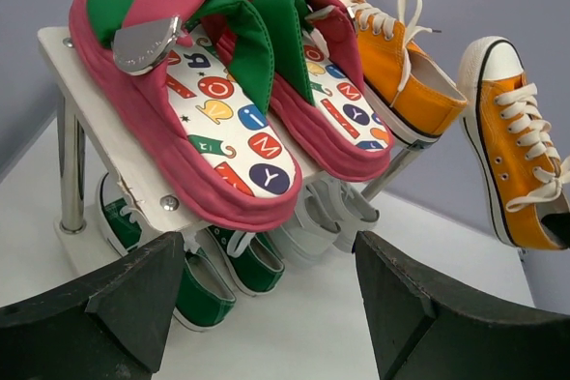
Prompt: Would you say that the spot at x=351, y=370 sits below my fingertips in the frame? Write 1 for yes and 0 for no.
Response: 1

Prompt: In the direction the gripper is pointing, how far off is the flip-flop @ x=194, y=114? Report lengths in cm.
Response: 10.9 centimetres

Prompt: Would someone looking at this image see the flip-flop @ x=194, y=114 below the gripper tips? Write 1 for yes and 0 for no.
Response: 0

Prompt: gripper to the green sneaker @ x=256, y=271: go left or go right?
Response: left

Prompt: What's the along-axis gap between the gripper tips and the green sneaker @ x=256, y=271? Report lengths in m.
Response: 0.155 metres

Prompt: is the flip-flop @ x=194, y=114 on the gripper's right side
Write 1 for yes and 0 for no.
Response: 0

